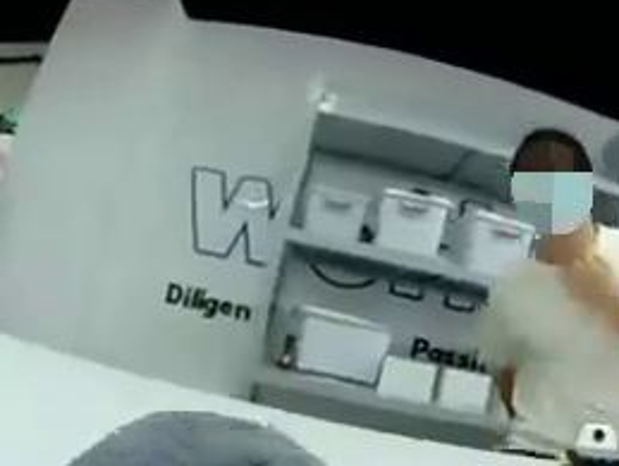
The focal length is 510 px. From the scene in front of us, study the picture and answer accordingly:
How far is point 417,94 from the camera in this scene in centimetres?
279.3

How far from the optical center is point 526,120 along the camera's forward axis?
278.6cm

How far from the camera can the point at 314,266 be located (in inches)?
101.53

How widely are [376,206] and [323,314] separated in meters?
0.529

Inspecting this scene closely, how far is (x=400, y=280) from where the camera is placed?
2.573 m

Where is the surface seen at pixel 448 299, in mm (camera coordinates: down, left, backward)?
(338, -724, -2556)

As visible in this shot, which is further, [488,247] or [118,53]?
[118,53]

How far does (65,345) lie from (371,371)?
5.220 feet

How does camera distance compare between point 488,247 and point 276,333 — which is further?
point 276,333

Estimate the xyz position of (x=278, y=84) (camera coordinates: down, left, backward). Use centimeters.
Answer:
(-84.6, 17.1, -279.0)

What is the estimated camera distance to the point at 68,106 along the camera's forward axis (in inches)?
102.90

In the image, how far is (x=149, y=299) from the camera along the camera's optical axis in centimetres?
255.2

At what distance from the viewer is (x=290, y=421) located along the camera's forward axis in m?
0.774

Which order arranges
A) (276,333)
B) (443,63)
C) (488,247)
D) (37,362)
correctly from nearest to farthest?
(37,362) < (488,247) < (276,333) < (443,63)

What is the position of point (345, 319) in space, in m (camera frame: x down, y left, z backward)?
(0.367, -0.155, -2.139)

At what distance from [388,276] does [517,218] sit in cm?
79.9

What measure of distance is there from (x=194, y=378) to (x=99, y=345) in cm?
56.1

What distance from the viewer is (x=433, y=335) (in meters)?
2.525

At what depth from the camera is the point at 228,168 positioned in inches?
105.93

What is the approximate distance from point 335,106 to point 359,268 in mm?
867

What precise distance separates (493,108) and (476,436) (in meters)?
1.836

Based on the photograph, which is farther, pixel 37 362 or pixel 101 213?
pixel 101 213

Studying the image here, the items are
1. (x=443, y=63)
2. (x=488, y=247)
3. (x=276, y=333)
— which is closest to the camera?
(x=488, y=247)
